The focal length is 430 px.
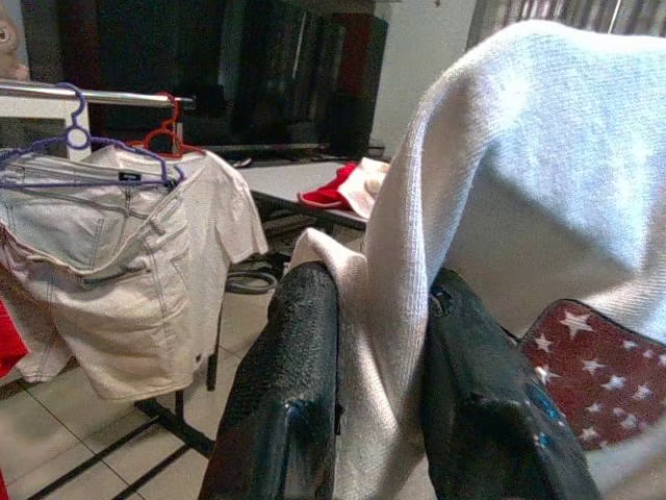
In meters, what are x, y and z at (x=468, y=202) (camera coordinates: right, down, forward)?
(0.026, -0.010, 0.083)

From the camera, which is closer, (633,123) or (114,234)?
(633,123)

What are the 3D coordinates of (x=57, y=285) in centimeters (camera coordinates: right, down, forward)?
(-47.3, 5.4, 71.2)

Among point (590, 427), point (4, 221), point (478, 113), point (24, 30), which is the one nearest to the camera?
point (478, 113)

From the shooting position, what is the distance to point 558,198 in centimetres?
8.1

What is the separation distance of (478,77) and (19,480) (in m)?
1.227

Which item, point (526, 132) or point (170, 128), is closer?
point (526, 132)

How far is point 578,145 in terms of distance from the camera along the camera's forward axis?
0.080 meters

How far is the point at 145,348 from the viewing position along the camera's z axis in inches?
32.51

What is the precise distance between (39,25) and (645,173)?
62.78 inches

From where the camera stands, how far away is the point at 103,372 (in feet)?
2.718

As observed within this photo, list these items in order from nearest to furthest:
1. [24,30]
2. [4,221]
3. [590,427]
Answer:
[590,427] < [4,221] < [24,30]

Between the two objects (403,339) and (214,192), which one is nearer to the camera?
(403,339)

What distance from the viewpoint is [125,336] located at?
0.799m

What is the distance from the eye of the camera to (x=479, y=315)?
0.072 m

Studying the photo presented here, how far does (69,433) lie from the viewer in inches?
40.95

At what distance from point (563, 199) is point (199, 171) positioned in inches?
35.50

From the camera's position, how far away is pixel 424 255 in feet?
0.227

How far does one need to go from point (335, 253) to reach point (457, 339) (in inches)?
1.16

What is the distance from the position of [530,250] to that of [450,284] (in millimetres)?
23

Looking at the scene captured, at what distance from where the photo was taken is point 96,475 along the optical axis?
954 millimetres

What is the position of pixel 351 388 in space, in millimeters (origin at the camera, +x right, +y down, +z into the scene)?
(3, 24, 76)

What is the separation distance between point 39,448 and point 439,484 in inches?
48.26
